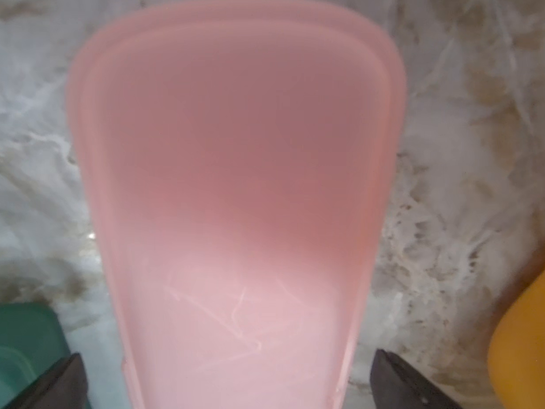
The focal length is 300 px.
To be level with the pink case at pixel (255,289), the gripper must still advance 2 cm.
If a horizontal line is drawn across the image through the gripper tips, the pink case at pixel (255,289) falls above it.
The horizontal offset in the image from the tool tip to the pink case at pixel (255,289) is 1 cm to the right.
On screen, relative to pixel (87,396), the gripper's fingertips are higher.
